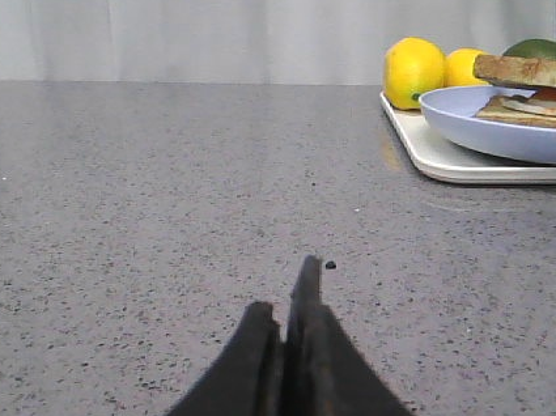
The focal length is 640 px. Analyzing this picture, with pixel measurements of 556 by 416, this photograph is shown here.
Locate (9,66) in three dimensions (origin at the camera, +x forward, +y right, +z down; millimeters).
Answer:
(784, -322, -171)

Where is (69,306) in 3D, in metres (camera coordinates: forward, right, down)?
(0.310, -0.099, 0.047)

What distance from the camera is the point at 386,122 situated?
2.033 feet

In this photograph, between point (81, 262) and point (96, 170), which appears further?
point (96, 170)

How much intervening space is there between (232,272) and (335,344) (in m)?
0.240

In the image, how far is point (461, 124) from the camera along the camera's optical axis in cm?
46.1

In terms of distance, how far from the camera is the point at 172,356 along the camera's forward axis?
273 millimetres

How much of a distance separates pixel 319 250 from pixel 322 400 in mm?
279

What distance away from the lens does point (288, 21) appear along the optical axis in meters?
0.757

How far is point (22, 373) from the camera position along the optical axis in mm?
264

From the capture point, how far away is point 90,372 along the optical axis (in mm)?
265

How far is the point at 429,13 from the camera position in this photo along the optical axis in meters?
0.745

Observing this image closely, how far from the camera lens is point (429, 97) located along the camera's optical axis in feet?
1.857

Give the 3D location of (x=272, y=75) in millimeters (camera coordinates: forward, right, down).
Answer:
(783, -6, -162)

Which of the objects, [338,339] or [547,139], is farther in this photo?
[547,139]

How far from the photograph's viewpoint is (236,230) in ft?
1.274

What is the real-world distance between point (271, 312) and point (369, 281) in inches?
8.45

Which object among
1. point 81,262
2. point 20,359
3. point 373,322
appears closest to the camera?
point 20,359

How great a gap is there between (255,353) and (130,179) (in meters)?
0.392

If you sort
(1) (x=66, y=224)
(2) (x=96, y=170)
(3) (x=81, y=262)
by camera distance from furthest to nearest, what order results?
(2) (x=96, y=170), (1) (x=66, y=224), (3) (x=81, y=262)

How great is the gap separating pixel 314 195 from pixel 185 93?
0.346 metres

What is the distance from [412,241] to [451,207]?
0.063 meters

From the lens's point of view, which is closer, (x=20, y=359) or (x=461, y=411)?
(x=461, y=411)
